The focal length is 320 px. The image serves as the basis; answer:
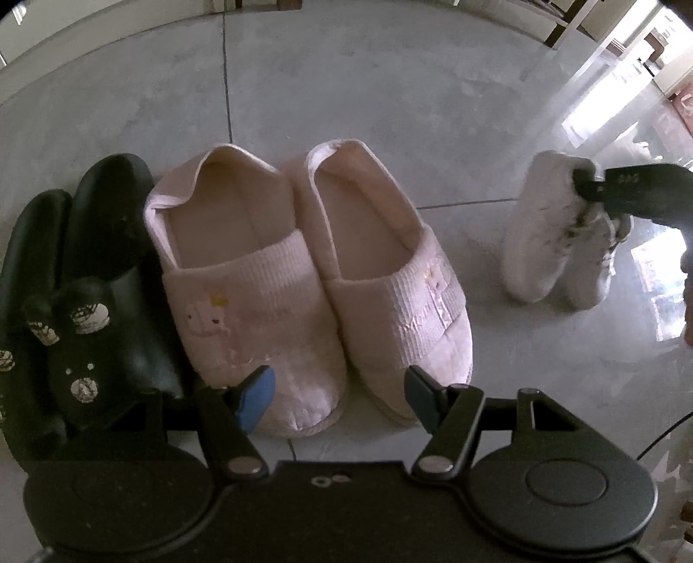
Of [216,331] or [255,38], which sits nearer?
[216,331]

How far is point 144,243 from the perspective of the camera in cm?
20.4

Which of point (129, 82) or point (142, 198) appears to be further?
point (129, 82)

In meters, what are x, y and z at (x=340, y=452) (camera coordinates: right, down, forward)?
(-0.004, 0.122, 0.229)

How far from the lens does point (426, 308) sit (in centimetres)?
20.5

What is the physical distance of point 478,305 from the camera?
27.8 cm

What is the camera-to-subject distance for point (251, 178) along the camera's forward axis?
0.707 feet

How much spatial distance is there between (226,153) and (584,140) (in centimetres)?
56.0

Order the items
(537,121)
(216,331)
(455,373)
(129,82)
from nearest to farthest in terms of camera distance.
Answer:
(216,331)
(455,373)
(129,82)
(537,121)

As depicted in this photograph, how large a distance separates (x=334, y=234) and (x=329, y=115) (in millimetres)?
152

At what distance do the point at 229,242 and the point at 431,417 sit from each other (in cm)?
19.7

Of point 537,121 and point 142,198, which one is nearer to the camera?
point 142,198

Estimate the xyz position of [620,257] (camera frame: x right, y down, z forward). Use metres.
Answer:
(0.400, -0.055, 0.342)

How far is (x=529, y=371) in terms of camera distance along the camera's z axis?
0.890 ft

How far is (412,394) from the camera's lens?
0.12 meters

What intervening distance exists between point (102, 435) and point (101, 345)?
12.8 cm

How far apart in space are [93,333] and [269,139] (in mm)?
233

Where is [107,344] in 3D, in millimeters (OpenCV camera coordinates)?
(-145, 30, 156)

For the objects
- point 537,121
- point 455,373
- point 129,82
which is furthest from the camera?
point 537,121

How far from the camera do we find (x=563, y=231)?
215 millimetres

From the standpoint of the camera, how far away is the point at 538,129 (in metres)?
0.37

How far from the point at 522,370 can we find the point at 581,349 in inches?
3.94

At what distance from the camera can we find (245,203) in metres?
0.23
